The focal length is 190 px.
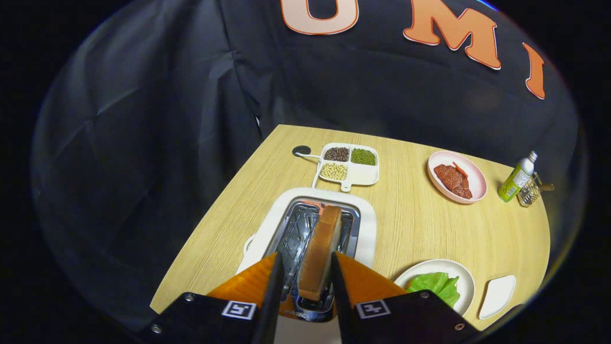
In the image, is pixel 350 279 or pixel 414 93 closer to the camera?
pixel 350 279

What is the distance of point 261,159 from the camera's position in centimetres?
53.7

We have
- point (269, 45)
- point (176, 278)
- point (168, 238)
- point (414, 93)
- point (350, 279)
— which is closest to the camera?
point (350, 279)

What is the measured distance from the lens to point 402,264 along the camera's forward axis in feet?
0.890

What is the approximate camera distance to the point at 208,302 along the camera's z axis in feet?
0.197

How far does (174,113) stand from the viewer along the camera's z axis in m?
0.593

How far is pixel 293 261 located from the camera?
0.550 ft

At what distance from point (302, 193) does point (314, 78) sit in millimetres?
626

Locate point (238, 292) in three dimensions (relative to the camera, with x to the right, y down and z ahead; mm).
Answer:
(-36, 74, 79)

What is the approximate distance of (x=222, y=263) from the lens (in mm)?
283

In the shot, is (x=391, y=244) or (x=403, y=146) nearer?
(x=391, y=244)

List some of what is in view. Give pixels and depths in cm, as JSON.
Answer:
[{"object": "brown bread slice", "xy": [321, 251], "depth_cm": 12.5}]

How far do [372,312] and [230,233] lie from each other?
1.119 feet

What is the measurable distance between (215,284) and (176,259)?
109mm

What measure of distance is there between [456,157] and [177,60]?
1.049 m

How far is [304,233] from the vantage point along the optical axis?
0.193 meters

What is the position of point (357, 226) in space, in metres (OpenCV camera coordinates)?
(0.053, 0.063, 0.184)

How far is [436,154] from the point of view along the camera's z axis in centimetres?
47.4
